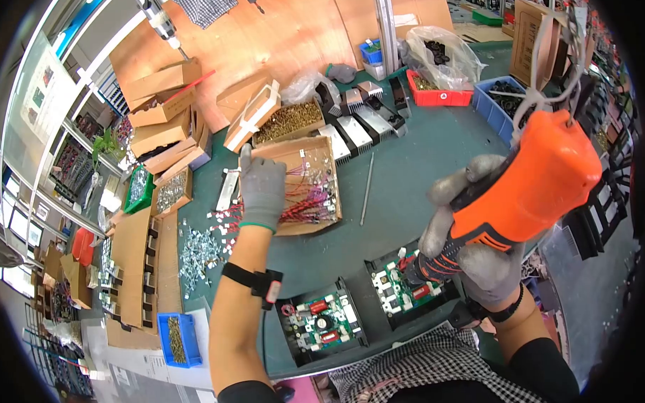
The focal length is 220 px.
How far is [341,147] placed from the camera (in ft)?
1.690

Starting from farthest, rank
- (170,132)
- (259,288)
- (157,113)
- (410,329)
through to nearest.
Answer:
(170,132), (157,113), (410,329), (259,288)

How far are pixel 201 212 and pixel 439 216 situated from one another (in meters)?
0.632

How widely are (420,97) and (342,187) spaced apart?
35.3 cm

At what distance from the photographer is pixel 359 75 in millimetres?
711

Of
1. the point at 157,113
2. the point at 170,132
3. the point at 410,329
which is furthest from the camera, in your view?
the point at 170,132

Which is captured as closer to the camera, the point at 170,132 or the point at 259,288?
the point at 259,288

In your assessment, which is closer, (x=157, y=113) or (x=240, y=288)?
(x=240, y=288)

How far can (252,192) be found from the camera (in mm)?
341

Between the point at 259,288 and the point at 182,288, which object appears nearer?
the point at 259,288

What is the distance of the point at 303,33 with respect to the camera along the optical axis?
2.044ft

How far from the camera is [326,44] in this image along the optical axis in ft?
2.144

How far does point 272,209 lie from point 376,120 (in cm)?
36.9

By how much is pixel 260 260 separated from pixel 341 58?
74.3 cm

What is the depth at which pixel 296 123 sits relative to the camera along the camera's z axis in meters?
0.594

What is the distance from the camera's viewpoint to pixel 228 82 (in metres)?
0.678

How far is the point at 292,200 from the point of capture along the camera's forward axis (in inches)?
19.17

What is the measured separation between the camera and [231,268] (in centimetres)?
28.7

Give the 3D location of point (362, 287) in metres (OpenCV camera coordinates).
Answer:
(0.077, 0.167, 0.394)

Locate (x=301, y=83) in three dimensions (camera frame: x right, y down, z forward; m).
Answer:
(-0.062, -0.347, 0.574)

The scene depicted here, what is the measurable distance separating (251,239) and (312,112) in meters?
0.463

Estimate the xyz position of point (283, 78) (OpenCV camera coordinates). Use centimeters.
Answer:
(-14.6, -46.4, 72.1)

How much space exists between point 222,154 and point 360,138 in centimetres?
46.6
